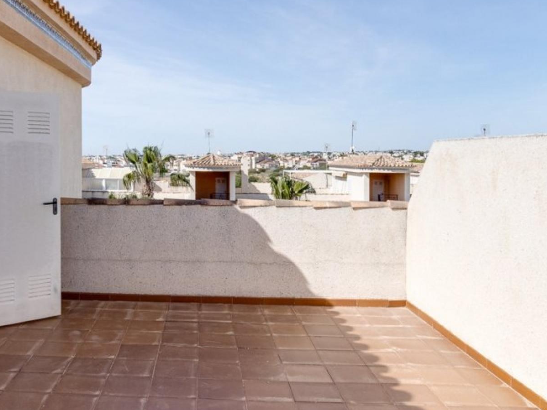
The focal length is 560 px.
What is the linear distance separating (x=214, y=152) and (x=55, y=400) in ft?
189

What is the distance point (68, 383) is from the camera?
371 cm

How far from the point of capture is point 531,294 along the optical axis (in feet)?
13.3

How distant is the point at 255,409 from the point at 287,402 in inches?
10.3

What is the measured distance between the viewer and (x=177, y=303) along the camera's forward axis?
624cm

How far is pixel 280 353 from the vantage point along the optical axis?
470 centimetres

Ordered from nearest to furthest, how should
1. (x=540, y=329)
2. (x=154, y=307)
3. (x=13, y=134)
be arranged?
(x=540, y=329)
(x=13, y=134)
(x=154, y=307)

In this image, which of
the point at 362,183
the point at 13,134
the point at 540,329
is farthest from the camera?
the point at 362,183

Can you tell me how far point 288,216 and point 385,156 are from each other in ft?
68.1

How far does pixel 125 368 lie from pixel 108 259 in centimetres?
233

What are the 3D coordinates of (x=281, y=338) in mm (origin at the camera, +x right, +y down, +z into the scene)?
(56, 1228, 5144)

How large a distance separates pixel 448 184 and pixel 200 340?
2.70 metres

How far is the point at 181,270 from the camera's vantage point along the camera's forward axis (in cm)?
630

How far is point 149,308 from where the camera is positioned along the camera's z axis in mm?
5966

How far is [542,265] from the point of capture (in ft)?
12.9

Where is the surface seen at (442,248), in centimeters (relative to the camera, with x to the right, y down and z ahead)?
(155, 42, 561)

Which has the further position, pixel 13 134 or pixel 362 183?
pixel 362 183

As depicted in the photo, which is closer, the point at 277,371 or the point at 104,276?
the point at 277,371

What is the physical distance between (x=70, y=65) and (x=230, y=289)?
3605 millimetres

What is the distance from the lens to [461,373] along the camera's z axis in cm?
448

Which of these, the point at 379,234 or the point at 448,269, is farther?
the point at 379,234

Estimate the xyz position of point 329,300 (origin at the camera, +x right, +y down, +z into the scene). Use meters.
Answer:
(0.60, 1.09, 6.48)

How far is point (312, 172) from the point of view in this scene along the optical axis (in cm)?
4655
